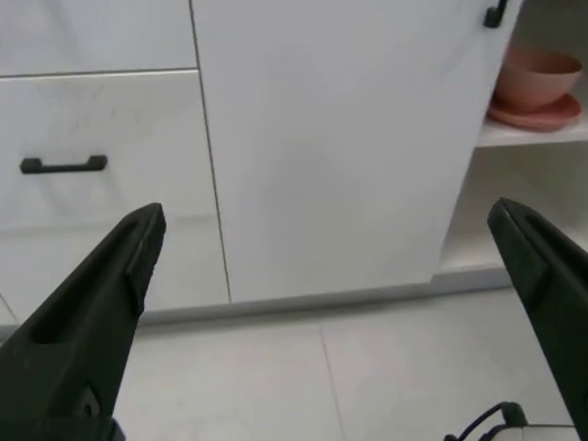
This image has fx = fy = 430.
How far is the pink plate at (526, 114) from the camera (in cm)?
72.8
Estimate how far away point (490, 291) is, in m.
0.931
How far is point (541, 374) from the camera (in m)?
0.807
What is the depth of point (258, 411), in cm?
73.9
